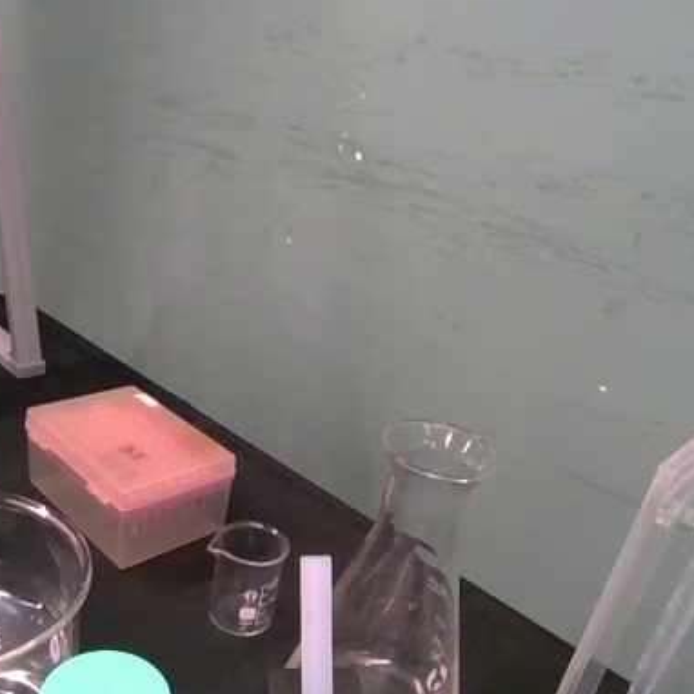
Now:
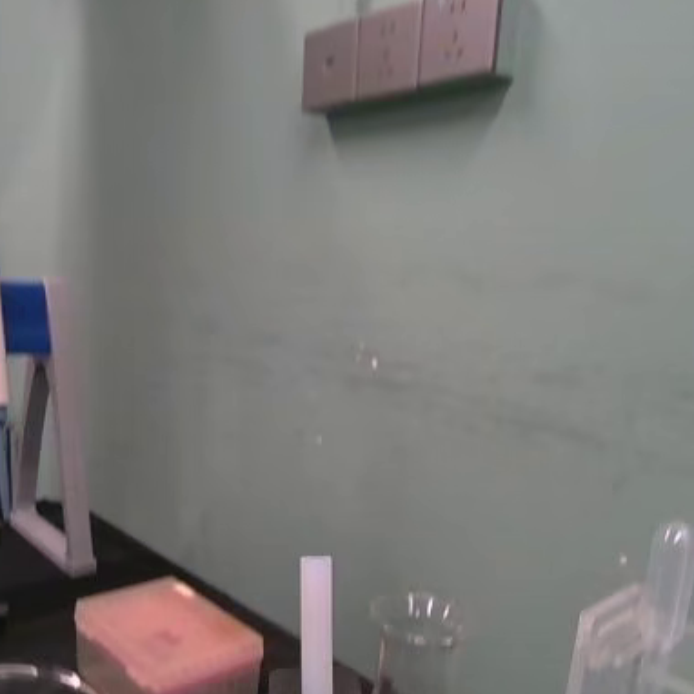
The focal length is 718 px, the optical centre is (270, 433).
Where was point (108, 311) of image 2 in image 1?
[48, 75]
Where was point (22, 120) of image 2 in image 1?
out of view
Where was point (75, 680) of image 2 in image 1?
[41, 511]
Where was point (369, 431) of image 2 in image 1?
[345, 235]
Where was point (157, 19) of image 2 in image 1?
out of view
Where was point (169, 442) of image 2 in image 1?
[119, 235]
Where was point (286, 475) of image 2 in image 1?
[248, 278]
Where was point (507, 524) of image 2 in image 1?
[485, 345]
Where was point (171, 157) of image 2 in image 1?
out of view
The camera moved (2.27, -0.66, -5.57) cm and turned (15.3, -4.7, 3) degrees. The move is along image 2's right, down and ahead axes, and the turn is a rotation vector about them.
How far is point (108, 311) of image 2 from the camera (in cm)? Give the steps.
Same point in image 1: (48, 75)
Lens distortion: small
Corrected for the turn = (48, 75) rotated by (-15.3, 4.7, -3) degrees = (116, 305)
Shift in x = 116 − 108 = 8 px, too small to triangulate
Depth by eye ≈ 134.2 cm
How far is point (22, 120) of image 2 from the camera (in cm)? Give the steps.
Same point in image 1: out of view, so can't triangulate
Depth by eye ≈ 154.1 cm
